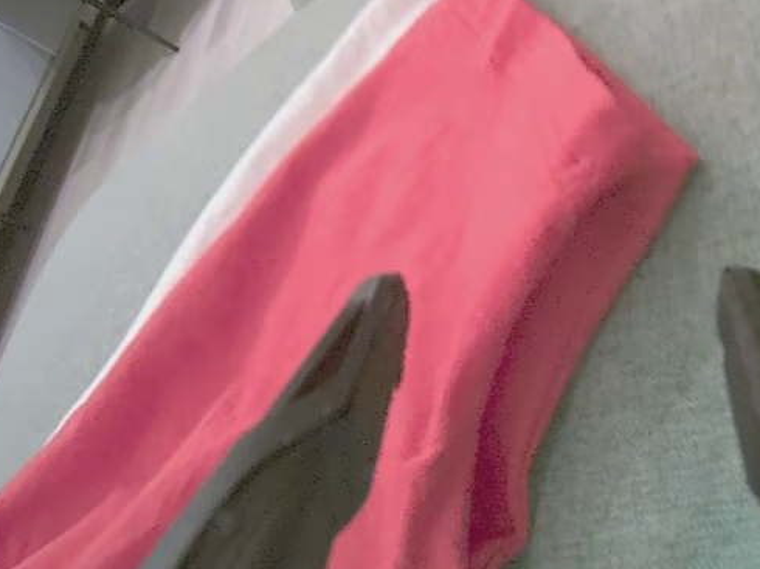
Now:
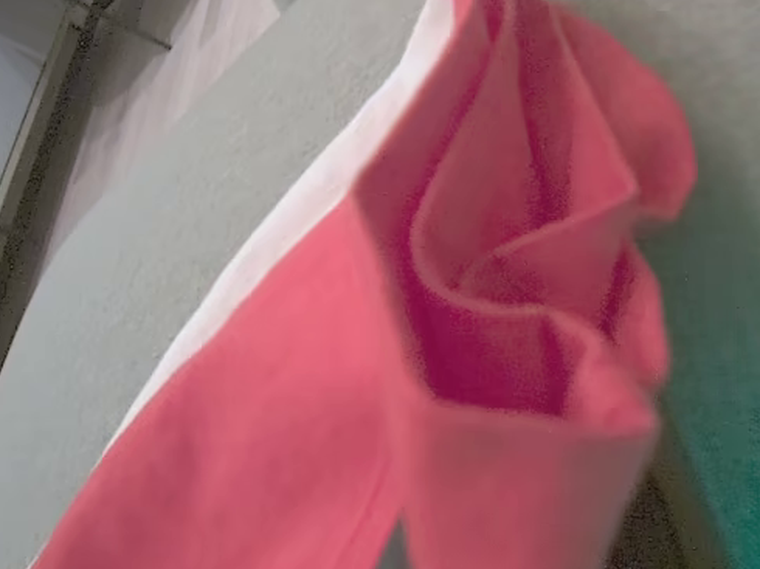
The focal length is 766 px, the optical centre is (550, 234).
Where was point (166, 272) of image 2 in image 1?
[198, 196]
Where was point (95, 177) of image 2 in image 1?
[94, 169]
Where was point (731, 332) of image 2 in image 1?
hidden
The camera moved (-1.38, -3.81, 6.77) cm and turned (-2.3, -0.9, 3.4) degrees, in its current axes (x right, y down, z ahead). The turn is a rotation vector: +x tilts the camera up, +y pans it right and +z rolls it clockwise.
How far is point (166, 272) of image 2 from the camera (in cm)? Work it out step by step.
Match in image 1: (198, 196)
Lens distortion: small
With the camera's turn undone = (198, 196) rotated by (2.3, 0.9, -3.4) degrees = (209, 186)
Disparity in y = 186 - 272 = -86 px
Pixels from centre = 186 - 234 = -48 px
Depth = (focal length * move down - pixels from centre * move ahead) / disparity = (766 * (-3.81) - (-48) * 6.77) / (-86) = (-2918.46 - (-324.96)) / (-86) = -2593.5 / (-86) = 30.2 cm
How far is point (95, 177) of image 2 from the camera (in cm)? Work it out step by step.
Match in image 1: (94, 169)
Lens distortion: small
With the camera's turn undone = (94, 169) rotated by (2.3, 0.9, -3.4) degrees = (105, 165)
Disparity in y = 165 - 177 = -12 px
Pixels from centre = 165 - 234 = -69 px
Depth = (focal length * move down - pixels from centre * move ahead) / disparity = (766 * (-3.81) - (-69) * 6.77) / (-12) = (-2918.46 - (-467.13)) / (-12) = -2451.33 / (-12) = 204.3 cm
